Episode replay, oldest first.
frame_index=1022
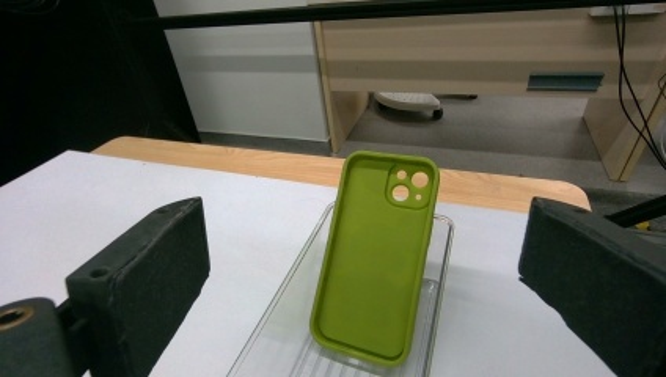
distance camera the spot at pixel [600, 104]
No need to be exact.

Roughly 151 cm.

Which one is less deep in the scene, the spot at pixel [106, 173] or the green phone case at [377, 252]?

The green phone case at [377, 252].

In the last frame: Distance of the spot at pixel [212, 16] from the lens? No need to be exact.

Roughly 116 cm.

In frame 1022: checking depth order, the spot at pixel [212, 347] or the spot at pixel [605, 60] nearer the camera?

The spot at pixel [212, 347].

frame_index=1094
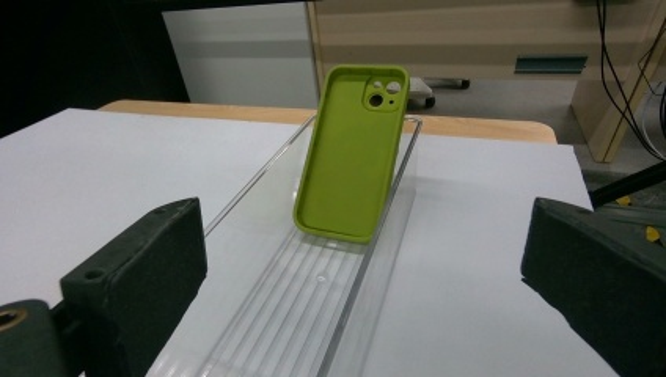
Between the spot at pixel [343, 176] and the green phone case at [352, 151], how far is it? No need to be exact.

Roughly 2 cm.

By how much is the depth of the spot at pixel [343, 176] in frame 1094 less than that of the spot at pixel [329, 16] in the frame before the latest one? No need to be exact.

72 cm.

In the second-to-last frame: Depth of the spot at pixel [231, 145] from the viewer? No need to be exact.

Roughly 186 cm.

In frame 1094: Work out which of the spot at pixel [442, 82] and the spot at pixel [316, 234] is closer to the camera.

The spot at pixel [316, 234].

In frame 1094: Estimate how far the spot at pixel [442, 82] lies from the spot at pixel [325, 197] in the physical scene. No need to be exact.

Roughly 215 cm.

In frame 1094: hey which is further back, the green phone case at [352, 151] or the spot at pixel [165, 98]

The spot at pixel [165, 98].

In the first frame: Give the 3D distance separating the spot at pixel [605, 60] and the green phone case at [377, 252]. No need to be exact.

Roughly 128 cm.

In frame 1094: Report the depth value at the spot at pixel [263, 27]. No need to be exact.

Roughly 150 cm.

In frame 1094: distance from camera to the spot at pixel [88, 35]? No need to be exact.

Roughly 132 cm.

